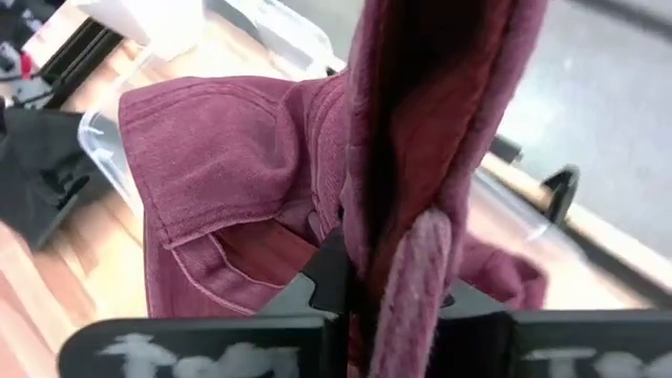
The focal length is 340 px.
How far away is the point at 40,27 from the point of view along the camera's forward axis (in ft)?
2.173

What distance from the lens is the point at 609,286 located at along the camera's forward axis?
1.173ft

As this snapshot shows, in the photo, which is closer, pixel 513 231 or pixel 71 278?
pixel 513 231

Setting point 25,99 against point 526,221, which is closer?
point 526,221

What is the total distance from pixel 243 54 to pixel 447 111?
54.0cm

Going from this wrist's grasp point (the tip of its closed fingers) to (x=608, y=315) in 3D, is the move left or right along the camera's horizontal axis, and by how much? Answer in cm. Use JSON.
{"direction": "right", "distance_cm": 1.9}

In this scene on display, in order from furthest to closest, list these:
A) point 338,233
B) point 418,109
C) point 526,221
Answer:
point 526,221 → point 338,233 → point 418,109

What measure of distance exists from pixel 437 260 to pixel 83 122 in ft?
1.427

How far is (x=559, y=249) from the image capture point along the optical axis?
37.6 cm

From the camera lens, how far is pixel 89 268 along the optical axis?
19.73 inches

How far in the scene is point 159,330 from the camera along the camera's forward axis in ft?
0.111

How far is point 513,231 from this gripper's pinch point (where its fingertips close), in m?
0.345

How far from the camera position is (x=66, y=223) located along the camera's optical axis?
0.532 meters

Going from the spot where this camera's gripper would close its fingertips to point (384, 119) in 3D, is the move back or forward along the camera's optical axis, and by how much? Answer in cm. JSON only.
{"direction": "back", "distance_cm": 3.2}

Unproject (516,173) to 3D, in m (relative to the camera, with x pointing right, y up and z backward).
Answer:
(0.215, 0.017, -0.400)

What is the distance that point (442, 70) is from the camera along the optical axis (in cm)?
6.7

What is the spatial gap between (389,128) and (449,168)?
19 mm

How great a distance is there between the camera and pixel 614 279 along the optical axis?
35.6cm

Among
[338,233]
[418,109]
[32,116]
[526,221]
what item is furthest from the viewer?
[32,116]

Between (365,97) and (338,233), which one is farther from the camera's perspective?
(338,233)

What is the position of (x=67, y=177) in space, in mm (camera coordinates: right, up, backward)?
(-421, 16, -534)

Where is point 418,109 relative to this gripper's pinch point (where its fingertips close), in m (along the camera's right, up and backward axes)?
(0.007, 0.035, 0.038)

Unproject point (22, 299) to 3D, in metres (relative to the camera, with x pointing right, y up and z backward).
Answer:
(-0.472, -0.169, -0.512)

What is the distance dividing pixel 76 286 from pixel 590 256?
0.676 meters

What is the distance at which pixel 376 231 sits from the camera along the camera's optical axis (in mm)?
83

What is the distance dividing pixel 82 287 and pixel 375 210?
577mm
